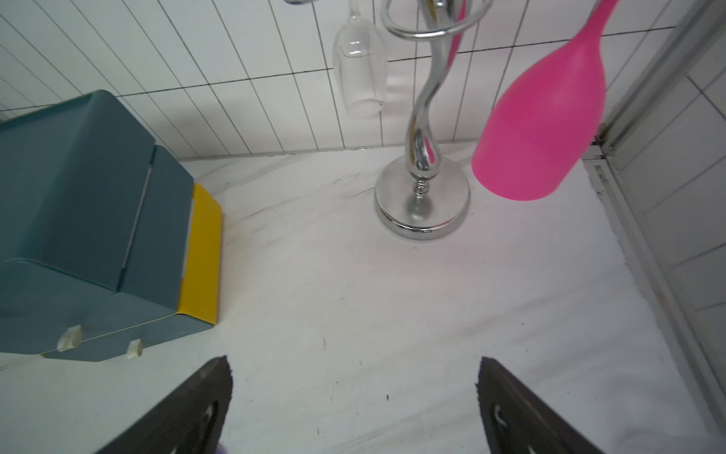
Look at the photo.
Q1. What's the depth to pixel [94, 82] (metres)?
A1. ~0.474 m.

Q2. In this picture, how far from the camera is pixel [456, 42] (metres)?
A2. ~0.225 m.

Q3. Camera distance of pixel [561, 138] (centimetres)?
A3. ~20.4 cm.

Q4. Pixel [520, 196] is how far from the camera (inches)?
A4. ~9.6 in.

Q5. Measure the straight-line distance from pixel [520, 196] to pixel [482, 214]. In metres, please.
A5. ~0.149 m.

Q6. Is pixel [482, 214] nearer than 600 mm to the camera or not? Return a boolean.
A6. True

